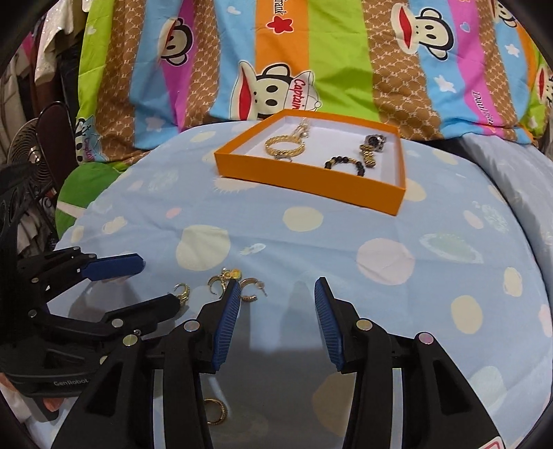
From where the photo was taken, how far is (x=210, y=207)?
21.3cm

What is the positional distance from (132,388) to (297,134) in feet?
1.136

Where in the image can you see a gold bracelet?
[285, 147]

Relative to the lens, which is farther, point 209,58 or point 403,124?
point 209,58

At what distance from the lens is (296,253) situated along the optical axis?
16.3cm

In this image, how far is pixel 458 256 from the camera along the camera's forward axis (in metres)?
0.140

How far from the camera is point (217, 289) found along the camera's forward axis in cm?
14.8

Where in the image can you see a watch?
(373,142)

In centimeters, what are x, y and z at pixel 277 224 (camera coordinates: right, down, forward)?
(0.0, -0.7, 18.6)

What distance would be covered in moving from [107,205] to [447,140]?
639 millimetres

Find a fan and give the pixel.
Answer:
[31, 152]

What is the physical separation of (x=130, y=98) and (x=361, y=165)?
0.605 metres

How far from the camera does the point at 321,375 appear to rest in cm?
10.0

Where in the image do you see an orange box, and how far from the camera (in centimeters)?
(311, 180), 20.0 centimeters

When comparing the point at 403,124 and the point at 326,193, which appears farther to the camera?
the point at 403,124

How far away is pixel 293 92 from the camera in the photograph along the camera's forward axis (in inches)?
16.62

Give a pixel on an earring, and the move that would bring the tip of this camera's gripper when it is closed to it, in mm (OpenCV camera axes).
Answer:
(251,290), offset (-19, 4, 15)

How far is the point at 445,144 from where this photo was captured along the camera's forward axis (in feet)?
1.061

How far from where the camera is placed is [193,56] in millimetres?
453

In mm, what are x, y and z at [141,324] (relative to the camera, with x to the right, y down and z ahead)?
(-75, 51, 92)

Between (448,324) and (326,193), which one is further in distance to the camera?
(326,193)

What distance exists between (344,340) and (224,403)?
83mm

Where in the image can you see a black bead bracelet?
[346,166]
